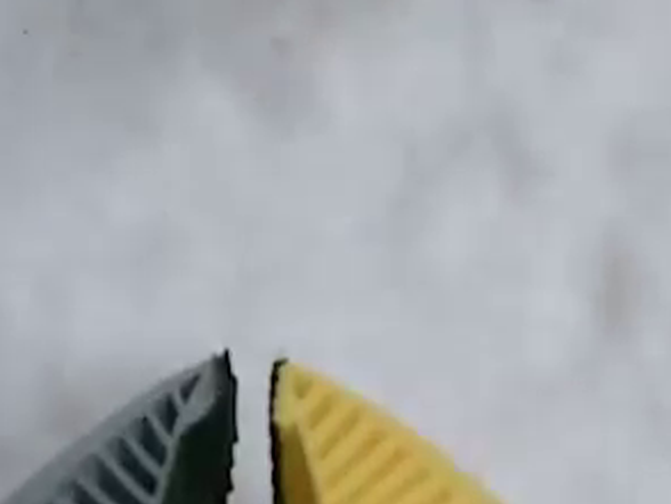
Q1. what depth is the surface at (478, 359) at
A1. 151 mm

Q2. What's the as-the-crow-flies distance from the surface at (619, 475) to the surface at (316, 277)?
A2. 52 mm

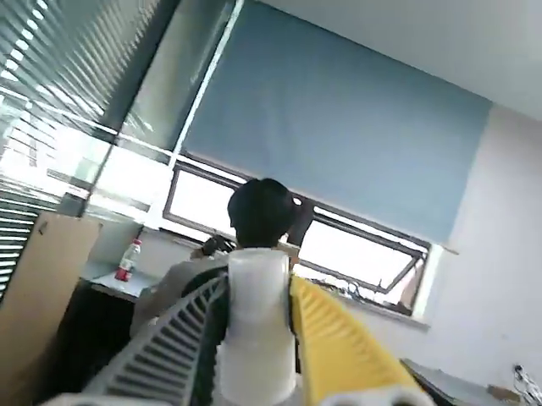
Q3. what depth is the surface at (462, 126) at
A3. 2297 mm

Q4. What's the as-the-crow-flies distance from the surface at (446, 347) to the surface at (494, 304)?
A4. 392 mm

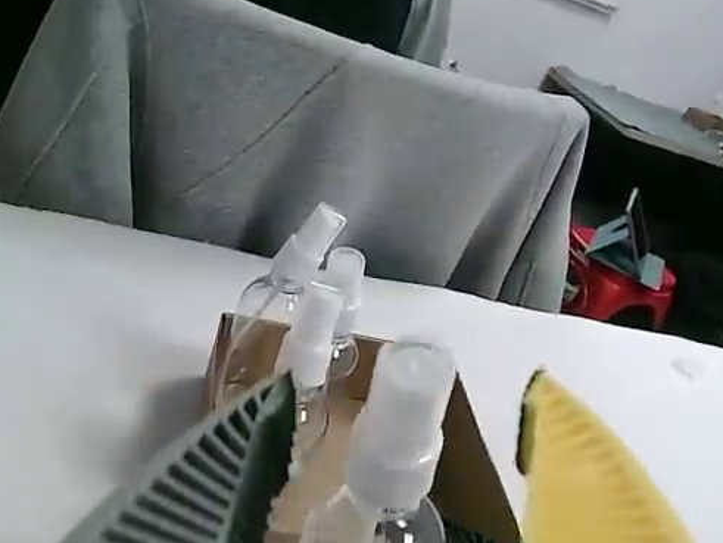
Q5. what depth is the surface at (205, 378) at
A5. 438 mm

Q6. What's the as-the-crow-flies distance from the surface at (520, 65) to the surface at (92, 181)?
A6. 2038 mm

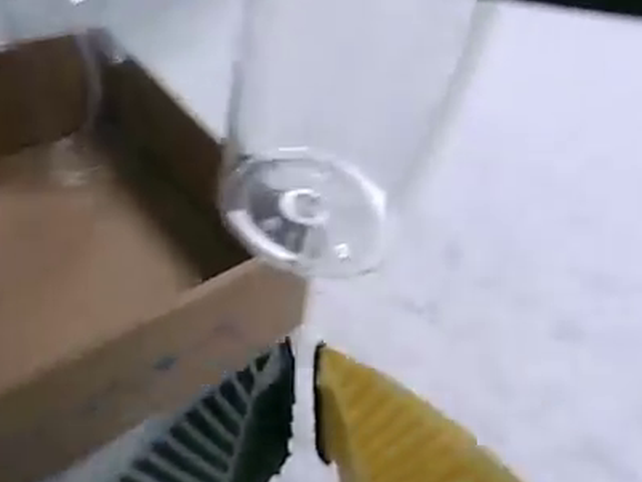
Q7. what depth is the surface at (191, 148) at
A7. 293 mm

Q8. What's the as-the-crow-flies distance from the surface at (87, 415) to the surface at (202, 279)?
A8. 89 mm

